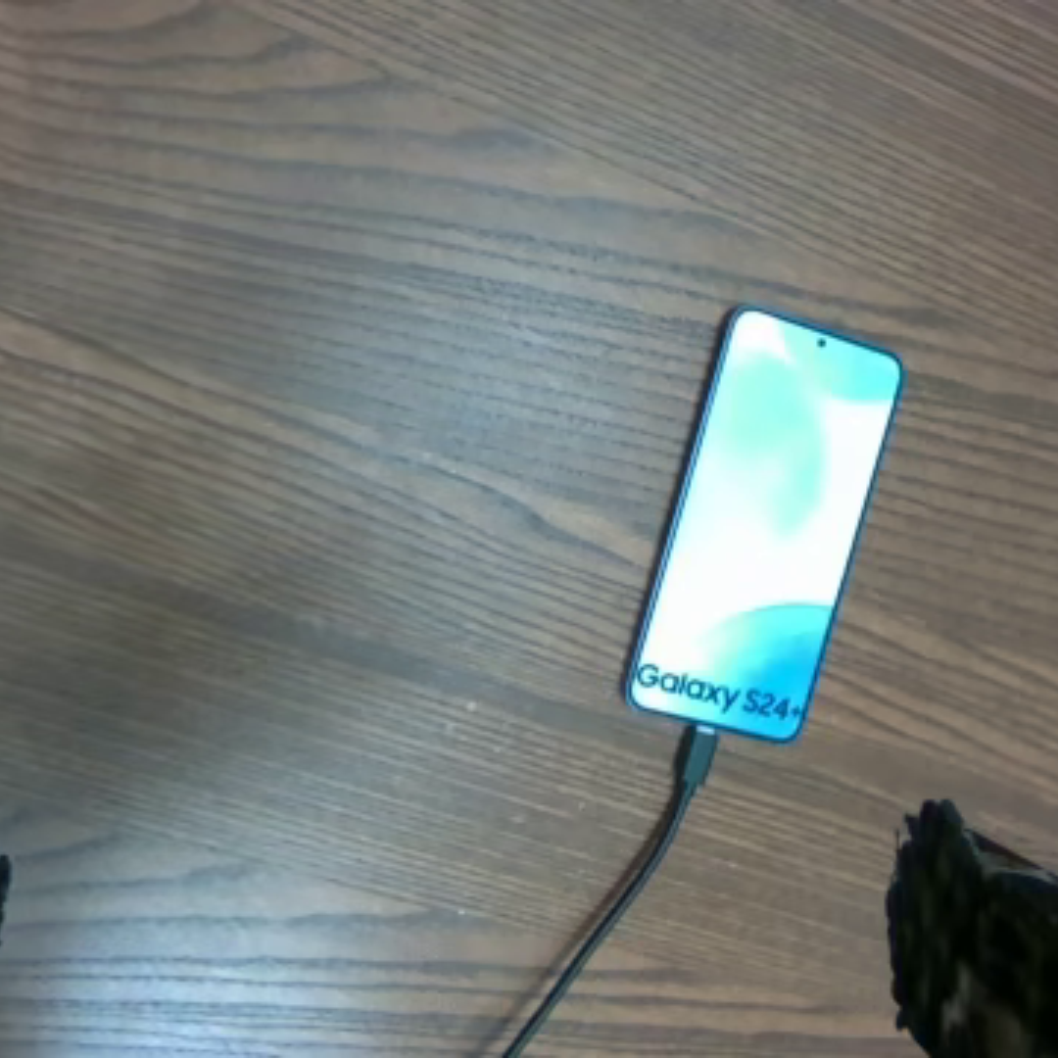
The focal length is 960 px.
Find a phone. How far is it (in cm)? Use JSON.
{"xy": [803, 386], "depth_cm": 36.1}
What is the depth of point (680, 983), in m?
0.384
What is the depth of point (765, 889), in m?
0.387
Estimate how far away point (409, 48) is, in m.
0.332
